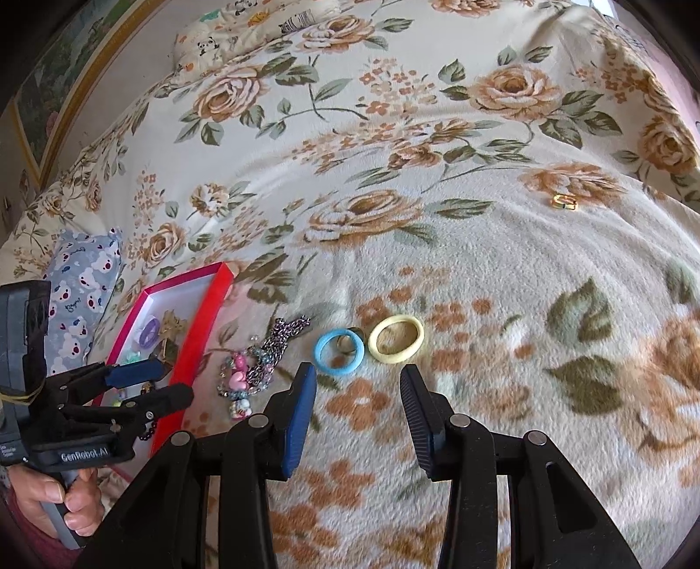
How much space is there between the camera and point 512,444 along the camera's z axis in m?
0.067

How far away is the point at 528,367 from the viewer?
132mm

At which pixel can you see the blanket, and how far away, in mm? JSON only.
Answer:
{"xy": [481, 272], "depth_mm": 192}

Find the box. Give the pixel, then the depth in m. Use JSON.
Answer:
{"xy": [199, 324], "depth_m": 0.261}

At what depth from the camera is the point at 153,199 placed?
502mm

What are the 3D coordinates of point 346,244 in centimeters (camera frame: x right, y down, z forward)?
(-0.9, -5.8, 28.0)

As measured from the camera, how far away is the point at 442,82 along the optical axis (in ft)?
1.187

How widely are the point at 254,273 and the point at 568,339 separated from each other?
0.337 metres

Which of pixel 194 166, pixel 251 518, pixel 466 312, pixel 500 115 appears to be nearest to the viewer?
pixel 251 518

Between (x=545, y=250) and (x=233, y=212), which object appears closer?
(x=545, y=250)

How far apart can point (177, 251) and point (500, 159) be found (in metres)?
0.626

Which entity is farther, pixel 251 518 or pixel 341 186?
pixel 341 186

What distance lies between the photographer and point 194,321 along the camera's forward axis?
0.835 ft

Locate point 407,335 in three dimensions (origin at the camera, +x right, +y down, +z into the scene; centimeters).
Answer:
(3.6, 2.5, 18.5)

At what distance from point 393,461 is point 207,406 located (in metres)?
0.174

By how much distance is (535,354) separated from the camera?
135 millimetres

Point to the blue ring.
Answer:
(339, 352)

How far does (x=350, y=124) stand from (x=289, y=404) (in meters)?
0.502

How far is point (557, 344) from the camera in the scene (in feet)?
0.433

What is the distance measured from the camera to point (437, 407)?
0.280 ft
